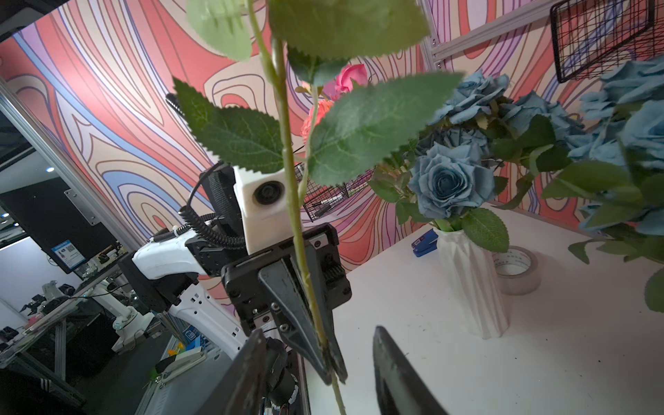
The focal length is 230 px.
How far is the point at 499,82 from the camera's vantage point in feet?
0.855

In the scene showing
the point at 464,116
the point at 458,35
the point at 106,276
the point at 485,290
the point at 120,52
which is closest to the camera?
the point at 464,116

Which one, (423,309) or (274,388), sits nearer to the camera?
(274,388)

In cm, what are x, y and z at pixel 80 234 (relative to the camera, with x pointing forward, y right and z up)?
(65.5, -67.9, -7.3)

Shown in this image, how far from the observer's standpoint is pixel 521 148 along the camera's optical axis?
26.7cm

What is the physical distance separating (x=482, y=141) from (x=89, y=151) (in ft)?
2.789

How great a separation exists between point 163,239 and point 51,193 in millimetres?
471

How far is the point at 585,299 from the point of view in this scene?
1.402ft

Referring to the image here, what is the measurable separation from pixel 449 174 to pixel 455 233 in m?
0.144

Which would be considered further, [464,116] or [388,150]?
[464,116]

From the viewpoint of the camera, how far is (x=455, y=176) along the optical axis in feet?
0.871

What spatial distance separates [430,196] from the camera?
0.277 m

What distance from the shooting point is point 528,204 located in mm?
664

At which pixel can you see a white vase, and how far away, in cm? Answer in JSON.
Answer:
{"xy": [471, 280], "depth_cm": 40.4}

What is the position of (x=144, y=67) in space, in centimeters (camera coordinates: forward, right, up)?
(56.5, -43.0, 31.8)

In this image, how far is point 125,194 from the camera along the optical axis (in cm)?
63.8

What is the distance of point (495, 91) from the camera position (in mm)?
257

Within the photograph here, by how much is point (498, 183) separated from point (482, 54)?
0.493m

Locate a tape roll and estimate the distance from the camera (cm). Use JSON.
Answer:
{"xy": [517, 265], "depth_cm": 49.5}
